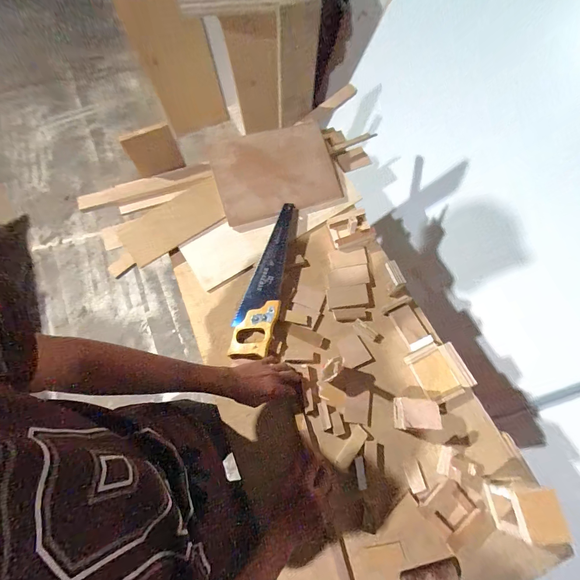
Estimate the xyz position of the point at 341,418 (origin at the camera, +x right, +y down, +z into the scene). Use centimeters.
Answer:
(10.8, 26.9, 62.7)

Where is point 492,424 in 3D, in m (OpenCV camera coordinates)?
(0.413, 0.274, 0.611)

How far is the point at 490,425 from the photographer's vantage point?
0.61 meters

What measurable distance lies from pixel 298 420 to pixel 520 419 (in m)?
0.82

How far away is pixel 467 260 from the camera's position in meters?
1.08

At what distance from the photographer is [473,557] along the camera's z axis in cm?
53.1

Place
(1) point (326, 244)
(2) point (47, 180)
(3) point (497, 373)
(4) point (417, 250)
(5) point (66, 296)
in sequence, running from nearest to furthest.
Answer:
(1) point (326, 244), (3) point (497, 373), (4) point (417, 250), (5) point (66, 296), (2) point (47, 180)

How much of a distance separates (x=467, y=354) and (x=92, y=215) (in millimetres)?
1899

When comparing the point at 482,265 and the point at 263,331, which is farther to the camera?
the point at 482,265

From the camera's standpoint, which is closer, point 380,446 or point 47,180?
point 380,446

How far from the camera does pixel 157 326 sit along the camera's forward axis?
4.873 ft

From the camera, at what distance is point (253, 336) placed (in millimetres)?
684

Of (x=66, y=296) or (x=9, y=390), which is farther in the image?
(x=66, y=296)

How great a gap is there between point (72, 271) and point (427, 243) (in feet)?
5.72

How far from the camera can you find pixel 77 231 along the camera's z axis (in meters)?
1.67

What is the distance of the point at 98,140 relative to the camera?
1.79 m

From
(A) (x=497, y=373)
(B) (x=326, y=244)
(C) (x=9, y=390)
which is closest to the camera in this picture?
(C) (x=9, y=390)

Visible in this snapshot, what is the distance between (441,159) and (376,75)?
1.327ft

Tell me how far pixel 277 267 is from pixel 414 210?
0.73 meters

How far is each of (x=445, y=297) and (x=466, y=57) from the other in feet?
2.61

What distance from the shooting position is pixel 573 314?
0.89 meters

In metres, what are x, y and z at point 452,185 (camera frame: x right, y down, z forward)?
(0.583, -0.375, 1.072)

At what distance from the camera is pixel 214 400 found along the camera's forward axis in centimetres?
64.8
